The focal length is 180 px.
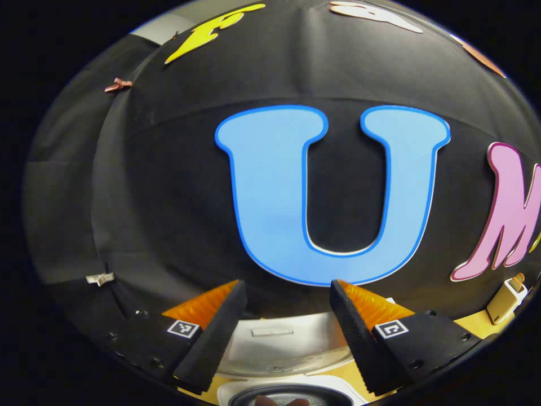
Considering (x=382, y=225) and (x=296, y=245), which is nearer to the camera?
(x=382, y=225)

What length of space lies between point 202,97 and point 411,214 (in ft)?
1.312

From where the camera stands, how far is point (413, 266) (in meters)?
0.194

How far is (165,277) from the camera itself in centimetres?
44.1

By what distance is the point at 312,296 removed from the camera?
28.7 centimetres

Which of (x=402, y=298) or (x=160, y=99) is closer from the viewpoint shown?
(x=402, y=298)

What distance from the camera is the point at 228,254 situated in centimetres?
32.1

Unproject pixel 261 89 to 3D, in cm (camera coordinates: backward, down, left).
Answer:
(-22.2, -19.3, 1.8)

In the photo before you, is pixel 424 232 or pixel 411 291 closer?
pixel 424 232

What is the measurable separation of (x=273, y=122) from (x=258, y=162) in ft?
0.217

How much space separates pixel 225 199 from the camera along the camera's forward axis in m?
0.287

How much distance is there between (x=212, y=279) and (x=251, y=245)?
18.9cm

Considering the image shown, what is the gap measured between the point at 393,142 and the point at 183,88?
0.399 meters

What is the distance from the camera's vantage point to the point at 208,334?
68 millimetres

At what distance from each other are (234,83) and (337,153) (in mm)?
216

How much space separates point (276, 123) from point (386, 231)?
22.2 centimetres

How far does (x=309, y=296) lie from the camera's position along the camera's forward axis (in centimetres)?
28.9

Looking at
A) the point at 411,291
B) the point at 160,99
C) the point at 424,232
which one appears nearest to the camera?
the point at 424,232

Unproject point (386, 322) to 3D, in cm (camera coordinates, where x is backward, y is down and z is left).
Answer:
(-6.0, 7.3, -6.0)

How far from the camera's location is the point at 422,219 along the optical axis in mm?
177

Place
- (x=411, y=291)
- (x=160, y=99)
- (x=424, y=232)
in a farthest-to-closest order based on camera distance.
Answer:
1. (x=160, y=99)
2. (x=411, y=291)
3. (x=424, y=232)

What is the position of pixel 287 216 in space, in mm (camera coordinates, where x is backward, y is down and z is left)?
(-250, 22, -23)

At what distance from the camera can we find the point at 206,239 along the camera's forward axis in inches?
13.07
